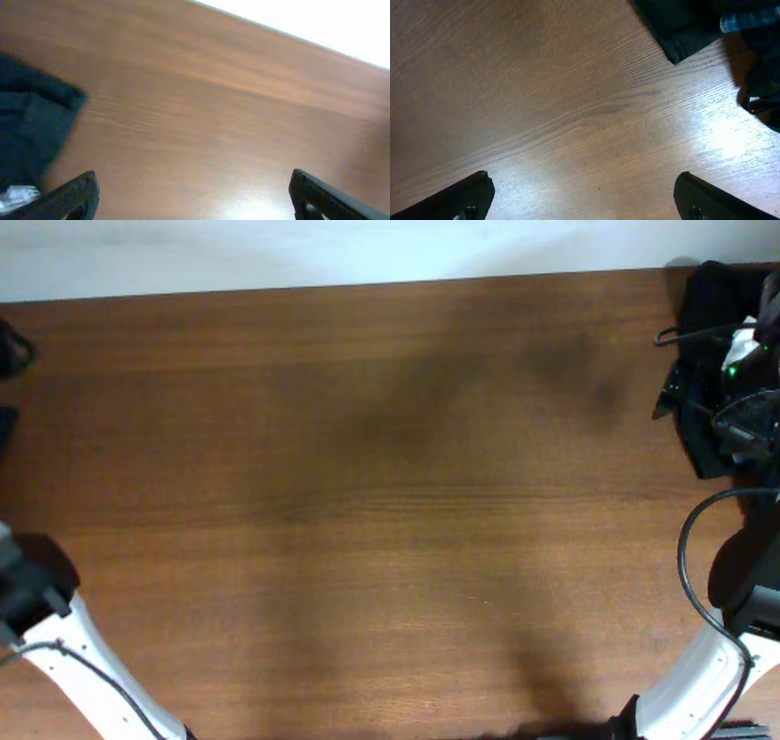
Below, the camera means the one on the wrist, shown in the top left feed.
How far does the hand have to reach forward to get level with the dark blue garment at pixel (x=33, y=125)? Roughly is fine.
150mm
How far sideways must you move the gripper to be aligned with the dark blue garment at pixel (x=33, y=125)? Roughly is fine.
212mm left
